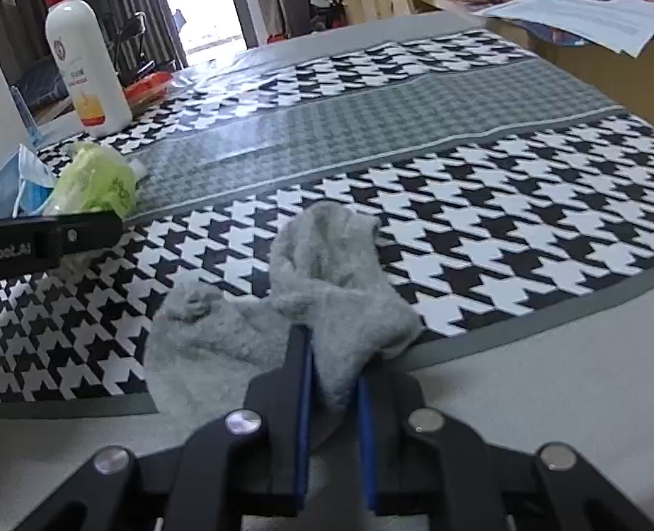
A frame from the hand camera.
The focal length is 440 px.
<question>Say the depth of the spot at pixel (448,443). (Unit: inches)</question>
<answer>3 inches</answer>
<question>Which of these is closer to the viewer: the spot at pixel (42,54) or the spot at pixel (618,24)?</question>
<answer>the spot at pixel (618,24)</answer>
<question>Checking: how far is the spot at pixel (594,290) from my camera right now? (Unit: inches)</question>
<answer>5 inches</answer>
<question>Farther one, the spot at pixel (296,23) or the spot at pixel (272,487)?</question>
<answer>the spot at pixel (296,23)</answer>
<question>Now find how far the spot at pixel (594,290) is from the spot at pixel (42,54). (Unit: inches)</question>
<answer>177 inches</answer>
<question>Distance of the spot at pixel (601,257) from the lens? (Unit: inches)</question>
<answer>6 inches</answer>
